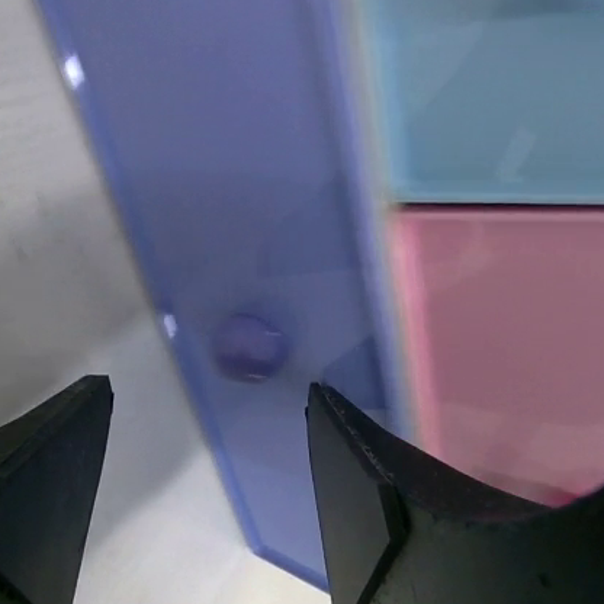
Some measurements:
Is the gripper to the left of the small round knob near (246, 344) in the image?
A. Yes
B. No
A.
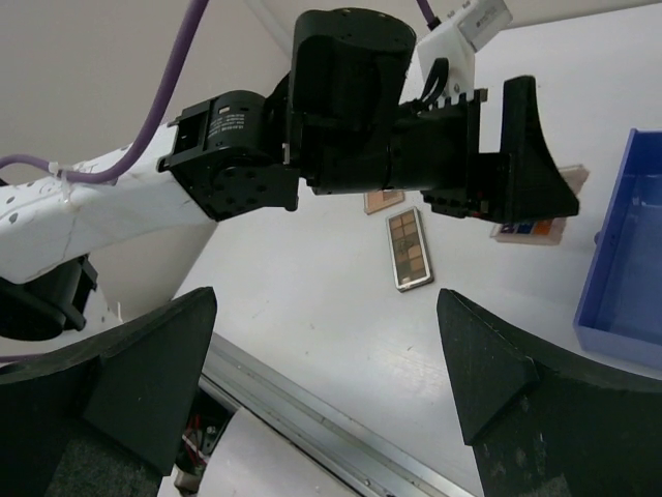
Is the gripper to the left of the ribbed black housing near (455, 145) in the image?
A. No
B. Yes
B.
